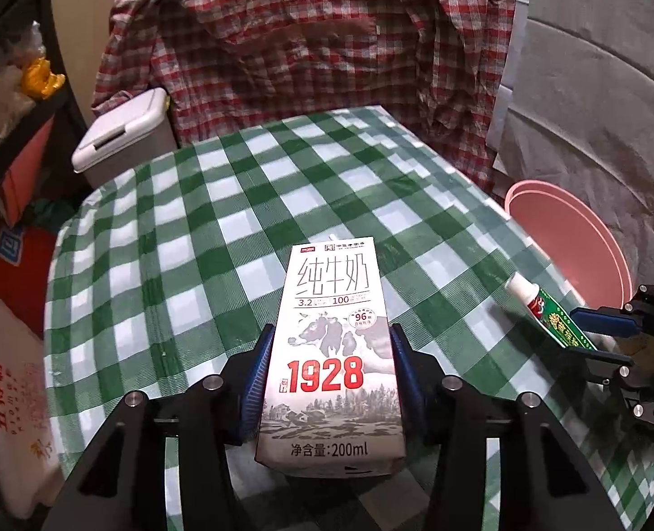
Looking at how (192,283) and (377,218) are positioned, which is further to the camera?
(377,218)

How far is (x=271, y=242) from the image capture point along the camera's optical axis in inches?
8.41

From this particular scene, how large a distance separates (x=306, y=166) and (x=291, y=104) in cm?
42.6

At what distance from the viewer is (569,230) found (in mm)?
329

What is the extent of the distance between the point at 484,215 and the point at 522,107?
33.0 cm

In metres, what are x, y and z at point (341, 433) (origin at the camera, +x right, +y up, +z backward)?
(0.004, -0.054, -0.077)

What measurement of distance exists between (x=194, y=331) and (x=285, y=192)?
0.480 ft

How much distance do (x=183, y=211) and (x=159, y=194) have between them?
0.169 ft

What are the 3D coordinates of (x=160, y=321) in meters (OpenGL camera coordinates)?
(-0.121, -0.041, -0.172)

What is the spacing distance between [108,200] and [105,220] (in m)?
0.040

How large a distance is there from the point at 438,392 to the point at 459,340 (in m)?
0.107

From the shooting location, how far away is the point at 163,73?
409 millimetres

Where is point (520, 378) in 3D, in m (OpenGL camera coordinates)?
(0.131, -0.078, -0.144)

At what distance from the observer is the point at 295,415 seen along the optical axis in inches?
3.27

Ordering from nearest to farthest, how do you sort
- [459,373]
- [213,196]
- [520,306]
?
[459,373]
[520,306]
[213,196]

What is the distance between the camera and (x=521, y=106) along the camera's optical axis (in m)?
0.341

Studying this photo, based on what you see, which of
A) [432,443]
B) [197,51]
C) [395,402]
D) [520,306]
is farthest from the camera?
[197,51]

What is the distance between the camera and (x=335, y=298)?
123 millimetres

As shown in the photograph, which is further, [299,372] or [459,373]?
[459,373]

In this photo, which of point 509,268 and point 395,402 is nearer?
point 395,402

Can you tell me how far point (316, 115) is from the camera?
33.9cm

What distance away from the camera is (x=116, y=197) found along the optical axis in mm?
254

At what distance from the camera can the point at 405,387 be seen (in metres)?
0.084
